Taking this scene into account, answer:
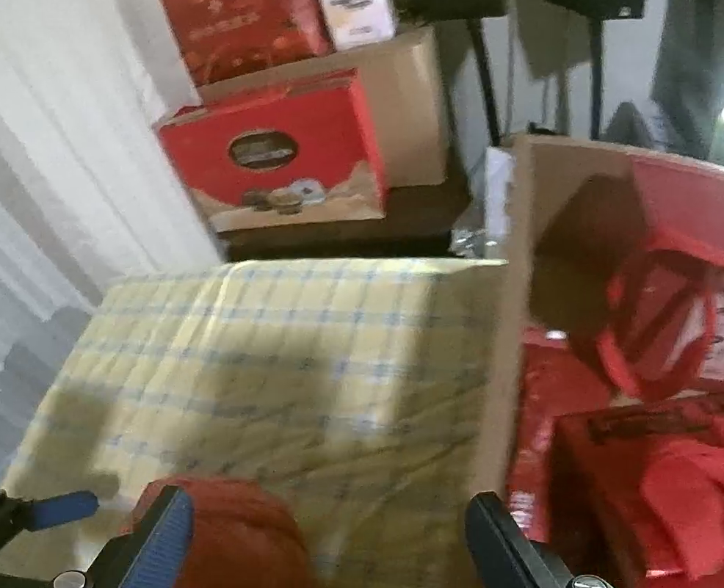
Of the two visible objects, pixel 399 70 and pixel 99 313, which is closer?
pixel 99 313

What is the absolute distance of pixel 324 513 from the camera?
9.34 inches

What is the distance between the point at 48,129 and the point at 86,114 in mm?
58

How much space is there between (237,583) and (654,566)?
0.163 metres

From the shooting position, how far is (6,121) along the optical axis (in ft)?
1.109

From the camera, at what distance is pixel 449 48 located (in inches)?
32.09

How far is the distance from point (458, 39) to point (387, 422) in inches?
32.41

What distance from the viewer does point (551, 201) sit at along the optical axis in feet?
0.990

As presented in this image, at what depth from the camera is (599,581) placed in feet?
0.210

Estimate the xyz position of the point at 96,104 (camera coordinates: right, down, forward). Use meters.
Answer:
(-0.312, -0.248, 0.446)

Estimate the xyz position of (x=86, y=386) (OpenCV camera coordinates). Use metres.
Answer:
(-0.261, 0.078, 0.361)

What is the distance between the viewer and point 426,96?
0.617m

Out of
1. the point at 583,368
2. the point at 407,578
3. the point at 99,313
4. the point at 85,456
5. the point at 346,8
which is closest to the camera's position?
the point at 407,578

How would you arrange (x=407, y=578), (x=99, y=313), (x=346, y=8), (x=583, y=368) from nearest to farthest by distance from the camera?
(x=407, y=578)
(x=583, y=368)
(x=99, y=313)
(x=346, y=8)

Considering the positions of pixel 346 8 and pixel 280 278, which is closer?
pixel 280 278

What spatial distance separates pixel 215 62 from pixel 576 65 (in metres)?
0.695

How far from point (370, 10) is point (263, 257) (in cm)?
43.9

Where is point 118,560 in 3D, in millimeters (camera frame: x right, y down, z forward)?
(-48, 50, 67)

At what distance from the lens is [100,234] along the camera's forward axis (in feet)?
1.545

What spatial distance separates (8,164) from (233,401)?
1.279 ft

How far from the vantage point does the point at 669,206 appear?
0.196m

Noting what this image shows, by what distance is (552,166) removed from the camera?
28.1cm

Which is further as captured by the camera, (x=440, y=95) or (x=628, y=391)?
(x=440, y=95)
